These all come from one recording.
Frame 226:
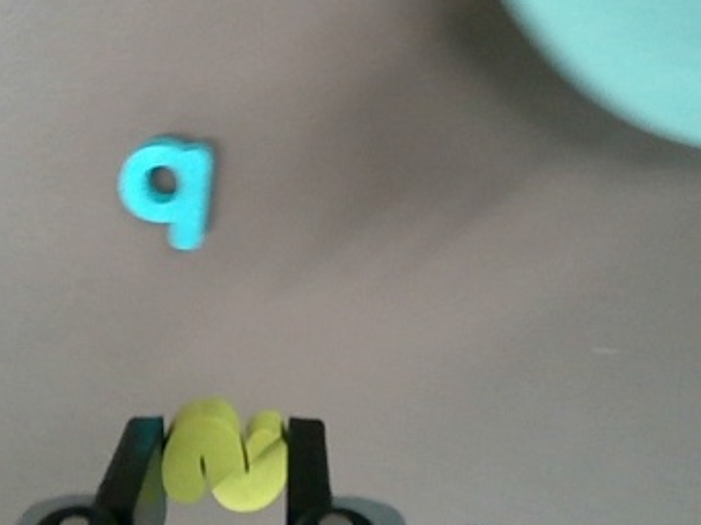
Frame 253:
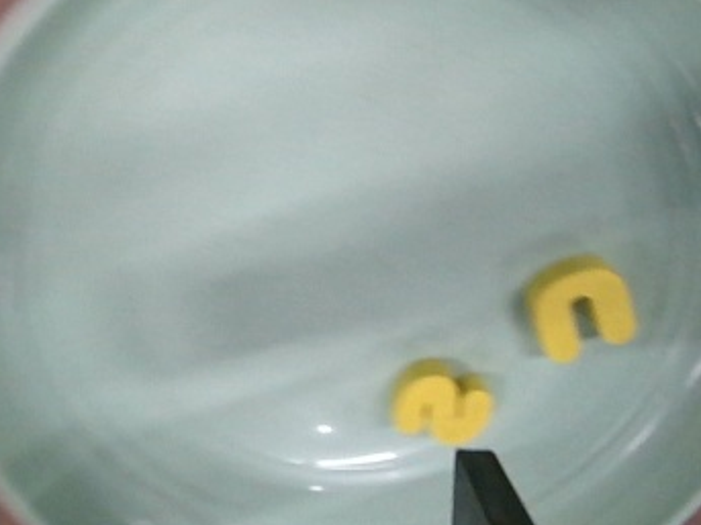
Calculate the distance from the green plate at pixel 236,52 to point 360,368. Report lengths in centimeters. 8.8
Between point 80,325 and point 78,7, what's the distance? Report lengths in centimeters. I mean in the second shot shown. 8.1
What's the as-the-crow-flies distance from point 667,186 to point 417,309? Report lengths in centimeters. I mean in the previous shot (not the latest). 8.6
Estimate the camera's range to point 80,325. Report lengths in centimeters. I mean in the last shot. 19.7
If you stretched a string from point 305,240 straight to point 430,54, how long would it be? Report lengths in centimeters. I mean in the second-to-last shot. 6.7
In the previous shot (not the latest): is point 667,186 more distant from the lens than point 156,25 yes
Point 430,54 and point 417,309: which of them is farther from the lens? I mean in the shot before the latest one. point 417,309
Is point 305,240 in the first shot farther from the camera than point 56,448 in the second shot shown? yes
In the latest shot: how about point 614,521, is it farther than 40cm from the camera no
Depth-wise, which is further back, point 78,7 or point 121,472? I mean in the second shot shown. point 121,472
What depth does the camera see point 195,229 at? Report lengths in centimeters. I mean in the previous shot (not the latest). 23.0
